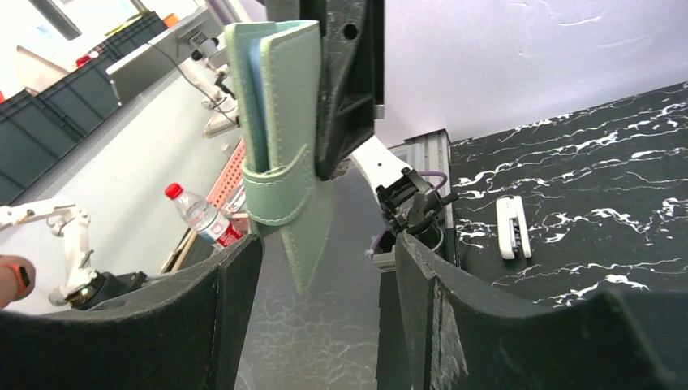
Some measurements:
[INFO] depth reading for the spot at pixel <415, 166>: 745mm.
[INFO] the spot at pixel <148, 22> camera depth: 2574mm.
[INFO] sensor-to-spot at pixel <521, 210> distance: 523mm.
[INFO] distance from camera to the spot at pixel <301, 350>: 558mm.
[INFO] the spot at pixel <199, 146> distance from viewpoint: 2700mm.
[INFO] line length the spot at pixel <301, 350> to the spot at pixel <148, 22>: 2889mm.
